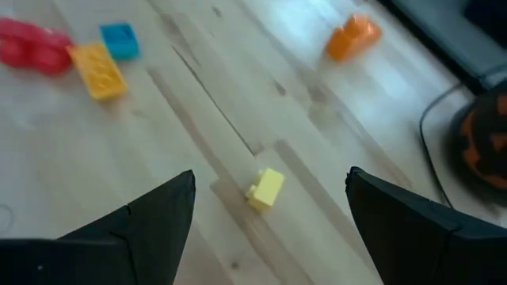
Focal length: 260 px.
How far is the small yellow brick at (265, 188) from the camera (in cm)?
25.4
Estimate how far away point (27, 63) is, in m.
0.26
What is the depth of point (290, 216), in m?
0.27
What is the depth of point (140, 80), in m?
0.29
